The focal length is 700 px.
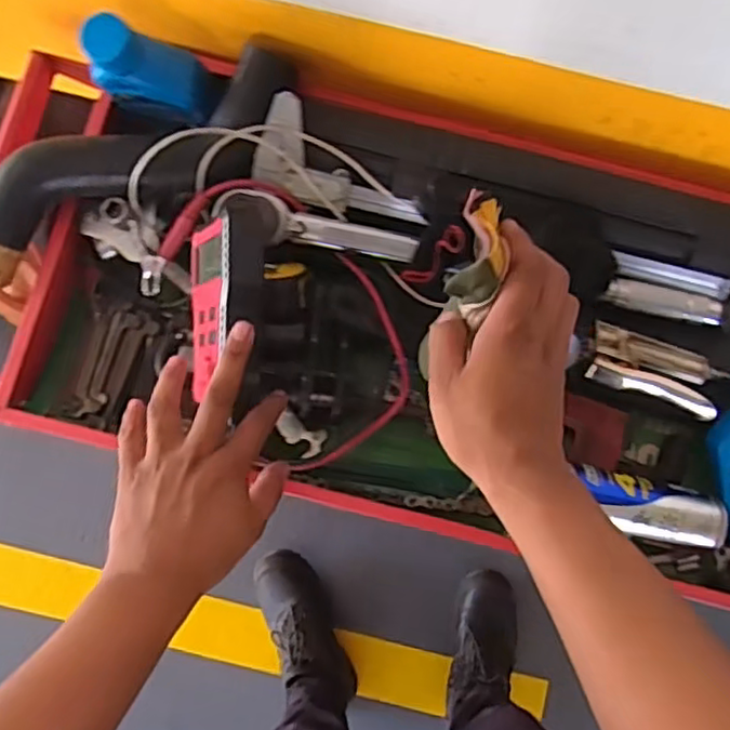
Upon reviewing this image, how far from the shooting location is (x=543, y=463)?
15.37 inches

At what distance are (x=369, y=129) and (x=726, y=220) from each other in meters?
0.292

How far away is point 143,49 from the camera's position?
1.801 ft

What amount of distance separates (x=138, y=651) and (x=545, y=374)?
285mm

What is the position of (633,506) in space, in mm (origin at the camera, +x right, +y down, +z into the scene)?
(212, 112, 541)

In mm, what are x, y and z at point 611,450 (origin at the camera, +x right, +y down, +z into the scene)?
(212, 73, 590)

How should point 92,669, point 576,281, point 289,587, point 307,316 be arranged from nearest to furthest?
point 92,669, point 576,281, point 307,316, point 289,587

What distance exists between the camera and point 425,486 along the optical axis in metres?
0.613

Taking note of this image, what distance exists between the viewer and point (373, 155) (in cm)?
57.5

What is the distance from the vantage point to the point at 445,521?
1.924 feet

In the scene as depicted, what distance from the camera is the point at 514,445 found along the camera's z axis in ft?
1.286

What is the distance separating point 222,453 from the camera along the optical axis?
0.480 m

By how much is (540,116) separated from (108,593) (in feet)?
1.562

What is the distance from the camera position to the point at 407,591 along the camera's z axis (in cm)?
128.4

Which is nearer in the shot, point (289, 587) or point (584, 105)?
point (584, 105)

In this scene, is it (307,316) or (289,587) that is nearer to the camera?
(307,316)

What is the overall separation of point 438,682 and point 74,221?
37.00 inches

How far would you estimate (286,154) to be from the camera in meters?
0.580

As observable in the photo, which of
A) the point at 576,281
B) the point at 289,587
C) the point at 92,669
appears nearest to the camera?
the point at 92,669

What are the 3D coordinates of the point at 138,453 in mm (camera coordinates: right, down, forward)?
(-151, 60, 485)

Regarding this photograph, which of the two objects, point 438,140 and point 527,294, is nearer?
point 527,294

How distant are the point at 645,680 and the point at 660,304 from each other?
33.5 centimetres

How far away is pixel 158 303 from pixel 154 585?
0.280 metres
